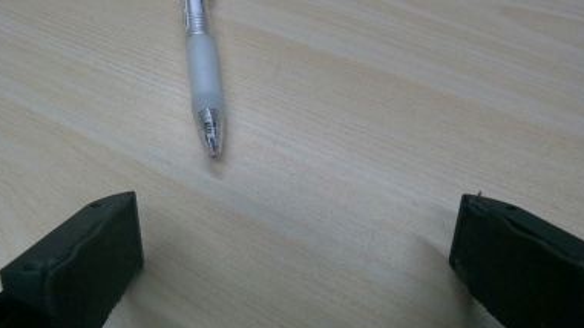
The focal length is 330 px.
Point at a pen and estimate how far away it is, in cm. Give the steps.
Position in the image: (204, 75)
Opposite edges: (190, 80), (219, 77)
Size in pixels = √((219 − 190)² + (80 − 77)²) = 29 px
Real size ≈ 1.1 cm
Depth = focal length × real size / size in pixels = 330 × 1.1 / 29 = 12.5 cm
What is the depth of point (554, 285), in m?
0.060
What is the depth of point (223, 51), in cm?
14.2
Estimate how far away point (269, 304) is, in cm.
9.6
